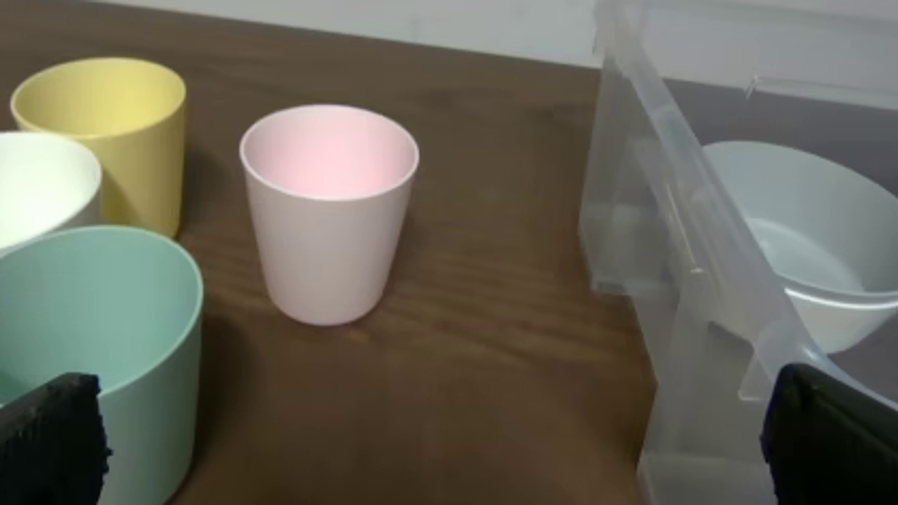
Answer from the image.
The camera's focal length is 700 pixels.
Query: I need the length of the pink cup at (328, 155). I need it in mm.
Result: close to 102mm
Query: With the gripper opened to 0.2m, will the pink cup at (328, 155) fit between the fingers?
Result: yes
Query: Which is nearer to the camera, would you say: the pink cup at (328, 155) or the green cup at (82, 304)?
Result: The green cup is the nearer one.
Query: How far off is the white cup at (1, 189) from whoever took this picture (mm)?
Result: The white cup at (1, 189) sits about 291mm away.
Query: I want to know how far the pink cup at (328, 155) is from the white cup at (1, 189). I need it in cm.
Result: Around 14.2cm, point to point.
